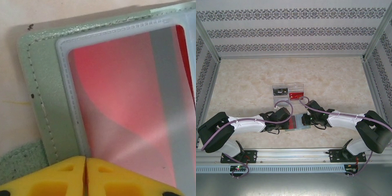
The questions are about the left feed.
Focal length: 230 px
1. need distance the card holder at (35, 94) to the red credit card at (126, 100)
a) 4 cm
b) 2 cm
c) 6 cm
d) 9 cm
a
2. Looking at this photo, what's the depth of point (144, 28)?
a) 46 cm
b) 21 cm
c) 10 cm
d) 100 cm
c
3. How far back from the lens is the red credit card at (126, 100)?
a) 10 cm
b) 5 cm
a
4. Estimate how far from the lens the card holder at (35, 94) is.
a) 5 cm
b) 2 cm
c) 9 cm
c
5. Tell me how far it is between point (62, 164) and point (136, 2).
a) 8 cm
b) 13 cm
c) 4 cm
d) 3 cm
a
